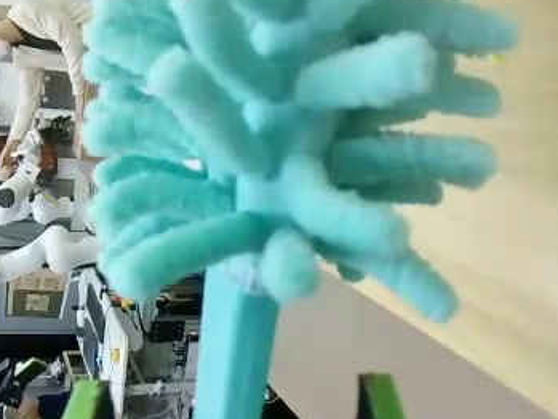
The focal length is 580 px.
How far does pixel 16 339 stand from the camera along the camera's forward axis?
614.3 centimetres

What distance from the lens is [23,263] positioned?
2.057 meters

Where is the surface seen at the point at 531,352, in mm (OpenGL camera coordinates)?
(96, -52, -200)

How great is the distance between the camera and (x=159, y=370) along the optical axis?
261.8 cm

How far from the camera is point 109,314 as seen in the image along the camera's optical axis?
8.492 feet

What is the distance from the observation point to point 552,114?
19.8 centimetres

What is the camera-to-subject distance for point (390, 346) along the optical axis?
2.563 ft

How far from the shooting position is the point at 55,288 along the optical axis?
10.355 feet

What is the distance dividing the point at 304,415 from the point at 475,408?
0.393 m

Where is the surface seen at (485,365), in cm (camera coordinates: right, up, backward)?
(8.5, -6.2, -22.0)

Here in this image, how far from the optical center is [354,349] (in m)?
0.854

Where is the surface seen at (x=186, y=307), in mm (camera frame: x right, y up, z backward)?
(-416, -443, -2556)

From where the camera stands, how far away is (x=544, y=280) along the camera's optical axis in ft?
0.652
